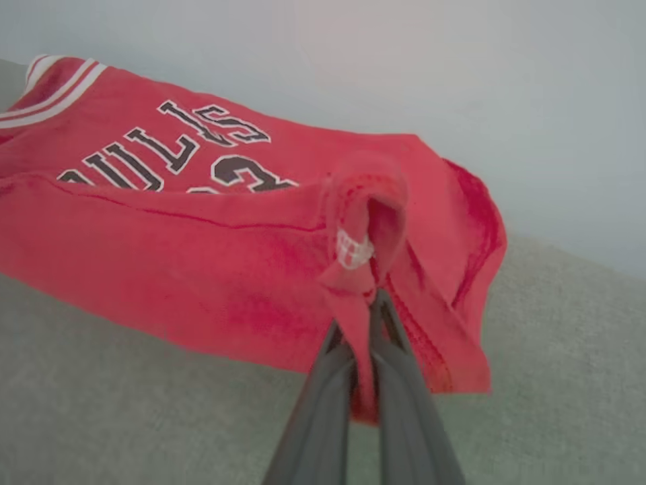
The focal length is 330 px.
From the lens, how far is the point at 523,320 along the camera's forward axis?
20.4 cm

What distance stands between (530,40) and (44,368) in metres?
0.382

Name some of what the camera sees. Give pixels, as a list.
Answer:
- hem (365, 221)

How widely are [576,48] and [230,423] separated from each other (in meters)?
0.338

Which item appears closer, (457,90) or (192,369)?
(192,369)

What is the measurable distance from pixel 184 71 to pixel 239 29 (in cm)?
10.9

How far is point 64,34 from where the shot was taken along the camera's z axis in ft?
1.439

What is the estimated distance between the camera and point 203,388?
0.596ft

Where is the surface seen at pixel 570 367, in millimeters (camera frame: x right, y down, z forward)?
(151, 77, 187)

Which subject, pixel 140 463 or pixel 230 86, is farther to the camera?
pixel 230 86

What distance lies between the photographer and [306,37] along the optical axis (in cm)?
31.2

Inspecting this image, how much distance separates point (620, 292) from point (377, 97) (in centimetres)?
26.7

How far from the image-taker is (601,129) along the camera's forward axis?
26.2cm

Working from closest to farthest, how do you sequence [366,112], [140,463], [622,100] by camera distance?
[140,463] < [622,100] < [366,112]

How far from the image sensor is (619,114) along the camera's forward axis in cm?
24.7

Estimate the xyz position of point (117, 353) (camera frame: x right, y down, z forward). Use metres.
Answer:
(-0.111, 0.061, 0.193)

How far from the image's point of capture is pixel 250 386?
18.2 cm

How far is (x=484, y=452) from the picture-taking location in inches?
6.40
